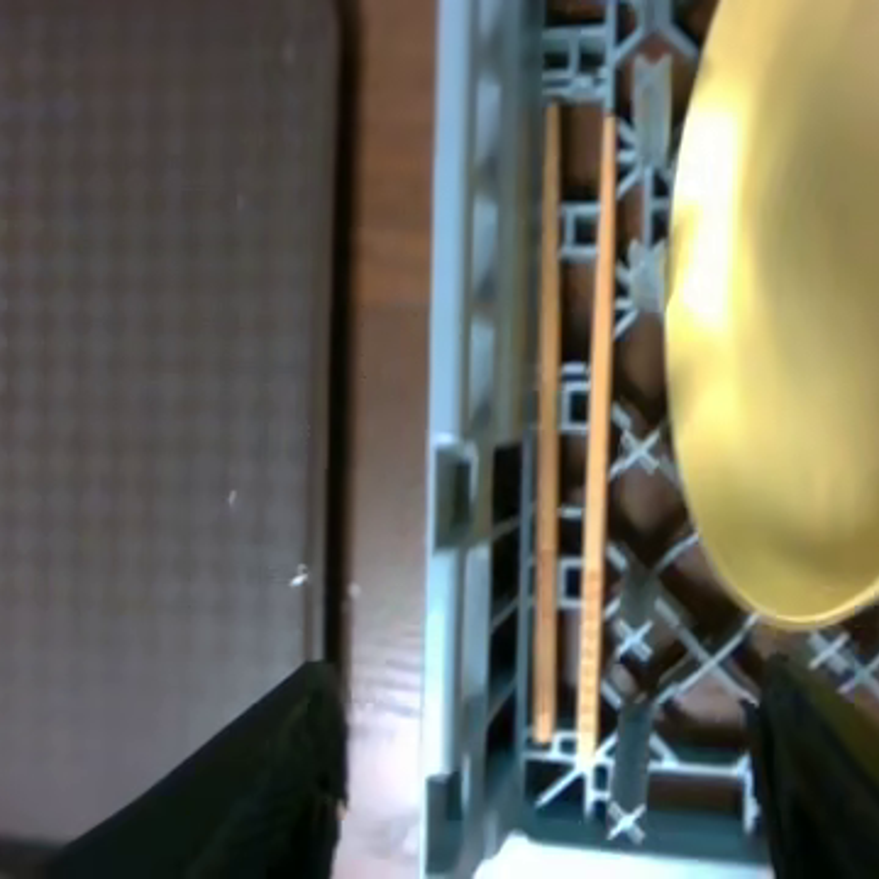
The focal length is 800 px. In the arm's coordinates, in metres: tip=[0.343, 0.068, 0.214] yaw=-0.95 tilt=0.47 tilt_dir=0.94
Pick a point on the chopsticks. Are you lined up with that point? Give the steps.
Chopsticks: at (601, 421)
Spot straight below the gripper: (623, 534)
Offset right in the picture ~ -0.007 m
Offset up in the picture ~ 0.043 m
Picture right, in the arm's axes = (cos(yaw), sin(yaw)) = (cos(-0.95), sin(-0.95)) = (0.582, -0.813)
Picture up, in the arm's axes = (-sin(yaw), cos(yaw)) = (0.813, 0.582)
Move = offset right * picture right + offset up * picture up = -0.007 * (0.582, -0.813) + 0.043 * (0.813, 0.582) = (0.031, 0.031) m
Target = tip + move = (0.343, 0.068) + (0.031, 0.031) = (0.374, 0.099) m
Distance to move = sqrt(0.031**2 + 0.031**2) = 0.044 m
Lined up (within 0.02 m)? 0.044 >= 0.02, so no
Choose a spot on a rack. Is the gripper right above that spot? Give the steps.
Rack: at (457, 367)
Spot straight below the gripper: (623, 534)
Offset right in the picture ~ -0.042 m
Offset up in the picture ~ 0.056 m
Picture right, in the arm's axes = (cos(yaw), sin(yaw)) = (cos(-0.95), sin(-0.95)) = (0.582, -0.813)
Picture up, in the arm's axes = (-sin(yaw), cos(yaw)) = (0.813, 0.582)
Move = offset right * picture right + offset up * picture up = -0.042 * (0.582, -0.813) + 0.056 * (0.813, 0.582) = (0.021, 0.067) m
Target = tip + move = (0.343, 0.068) + (0.021, 0.067) = (0.364, 0.135) m
Distance to move = sqrt(0.021**2 + 0.067**2) = 0.070 m
Lined up (within 0.02 m)? 0.070 >= 0.02, so no
